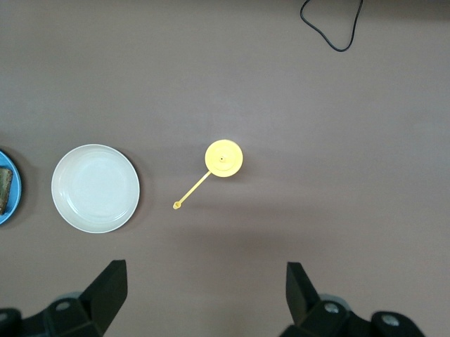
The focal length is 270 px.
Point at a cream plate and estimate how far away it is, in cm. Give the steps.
Pixel: (94, 180)
Edge pixels: (63, 156), (126, 219)
Apparent size = √((126 − 63)² + (219 − 156)²) = 89 px
True size ≈ 19.6 cm
Depth = focal length × true size / apparent size = 270 × 19.6 / 89 = 59.5 cm
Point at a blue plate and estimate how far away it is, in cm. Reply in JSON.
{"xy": [5, 161], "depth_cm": 61.0}
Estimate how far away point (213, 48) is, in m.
0.60
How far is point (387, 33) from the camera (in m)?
0.58
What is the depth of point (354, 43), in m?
0.59
